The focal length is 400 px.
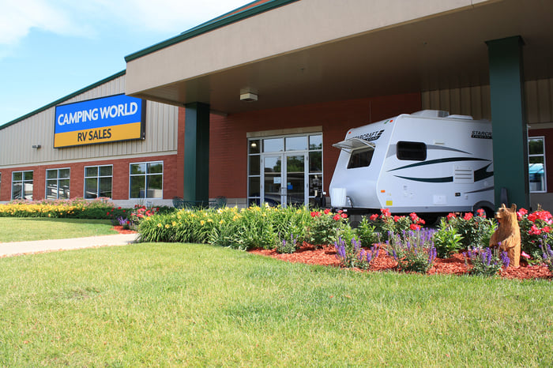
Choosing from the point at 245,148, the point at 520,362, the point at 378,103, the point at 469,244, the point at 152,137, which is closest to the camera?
the point at 520,362

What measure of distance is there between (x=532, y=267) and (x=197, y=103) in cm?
1234

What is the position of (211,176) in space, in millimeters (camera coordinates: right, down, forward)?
(-2859, -329, 17719)

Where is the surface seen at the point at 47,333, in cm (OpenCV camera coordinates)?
(-200, 131, 353)

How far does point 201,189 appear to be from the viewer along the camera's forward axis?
49.4ft

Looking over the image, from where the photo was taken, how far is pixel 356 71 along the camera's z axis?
11750mm

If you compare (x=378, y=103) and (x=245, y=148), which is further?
(x=245, y=148)

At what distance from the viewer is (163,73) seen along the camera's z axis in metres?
12.8

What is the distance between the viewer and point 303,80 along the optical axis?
12633 mm

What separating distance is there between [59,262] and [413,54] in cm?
927

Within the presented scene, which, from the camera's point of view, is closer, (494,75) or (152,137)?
(494,75)

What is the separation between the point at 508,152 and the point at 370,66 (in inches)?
169

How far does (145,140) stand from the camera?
20922 mm

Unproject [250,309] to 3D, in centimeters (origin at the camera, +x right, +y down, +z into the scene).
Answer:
(-27, 126, 407)

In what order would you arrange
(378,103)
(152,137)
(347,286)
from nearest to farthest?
(347,286) → (378,103) → (152,137)

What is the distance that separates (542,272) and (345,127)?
396 inches

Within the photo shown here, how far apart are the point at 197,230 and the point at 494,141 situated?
7029mm

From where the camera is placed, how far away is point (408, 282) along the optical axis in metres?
4.85

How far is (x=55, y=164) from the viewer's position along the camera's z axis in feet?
82.1

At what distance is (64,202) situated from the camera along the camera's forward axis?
21.6 metres

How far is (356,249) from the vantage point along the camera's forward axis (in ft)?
19.2

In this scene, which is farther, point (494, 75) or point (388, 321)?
point (494, 75)

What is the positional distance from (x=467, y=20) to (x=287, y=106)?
330 inches
